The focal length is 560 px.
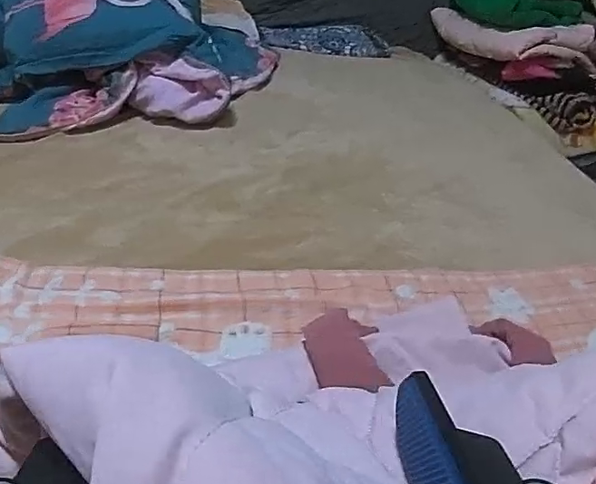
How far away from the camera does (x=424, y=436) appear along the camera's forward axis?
3.97 inches

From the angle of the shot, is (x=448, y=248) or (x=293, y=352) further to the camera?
(x=448, y=248)

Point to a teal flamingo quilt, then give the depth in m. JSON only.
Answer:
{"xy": [57, 20], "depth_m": 0.885}

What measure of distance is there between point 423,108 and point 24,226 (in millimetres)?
926

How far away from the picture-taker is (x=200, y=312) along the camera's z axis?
1.706 ft

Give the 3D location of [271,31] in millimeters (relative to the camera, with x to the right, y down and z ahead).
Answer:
(-77, -669, 1684)

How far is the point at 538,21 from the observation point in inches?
58.42

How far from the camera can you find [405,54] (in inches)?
69.43

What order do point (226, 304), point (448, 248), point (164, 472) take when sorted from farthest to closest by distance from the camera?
point (448, 248) > point (226, 304) > point (164, 472)

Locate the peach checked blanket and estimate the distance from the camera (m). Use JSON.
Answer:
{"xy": [102, 301], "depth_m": 0.515}

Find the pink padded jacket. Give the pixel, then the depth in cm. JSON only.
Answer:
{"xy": [266, 455], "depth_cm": 8.6}

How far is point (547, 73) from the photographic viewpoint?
1462 mm

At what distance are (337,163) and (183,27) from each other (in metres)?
0.385

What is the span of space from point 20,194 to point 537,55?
138.9 cm

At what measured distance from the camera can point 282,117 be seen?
1.064 m

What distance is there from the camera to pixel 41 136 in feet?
2.831

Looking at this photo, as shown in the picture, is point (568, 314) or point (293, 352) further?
point (568, 314)

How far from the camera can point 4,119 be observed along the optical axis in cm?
87.2

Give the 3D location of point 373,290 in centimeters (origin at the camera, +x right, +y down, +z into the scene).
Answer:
(8.1, 5.2, 59.7)

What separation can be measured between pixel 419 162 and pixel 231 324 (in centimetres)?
55.7
